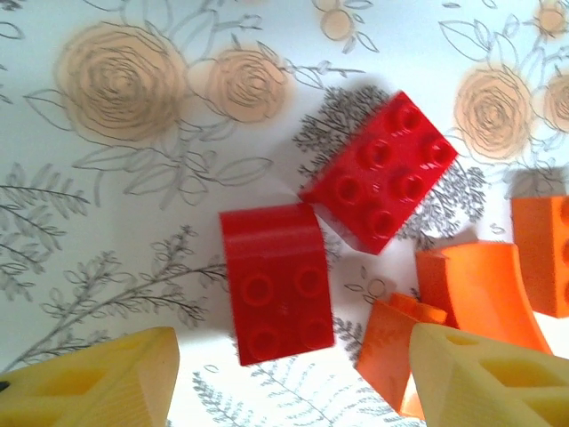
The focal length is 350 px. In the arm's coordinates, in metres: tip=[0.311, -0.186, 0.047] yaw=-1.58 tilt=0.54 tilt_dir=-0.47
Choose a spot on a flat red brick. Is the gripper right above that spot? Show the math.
Flat red brick: pixel (276, 284)
Going straight down, the gripper lands at: (284, 328)
Error right in the picture ≈ -0.003 m
Error up in the picture ≈ 0.014 m
Picture right, in the arm's axes = (cos(yaw), sin(yaw)) = (cos(-1.58), sin(-1.58)) = (-0.009, -1.000)
Picture up, in the arm's axes = (-sin(yaw), cos(yaw)) = (1.000, -0.009)
Move = error right × picture right + error up × picture up = -0.003 × (-0.009, -1.000) + 0.014 × (1.000, -0.009) = (0.014, 0.003) m
New position = tip + move = (0.311, -0.186) + (0.014, 0.003) = (0.325, -0.183) m
Distance to move = √(0.014² + 0.003²) = 0.014 m
Lined up (within 0.02 m)? 0.014 < 0.02, so yes
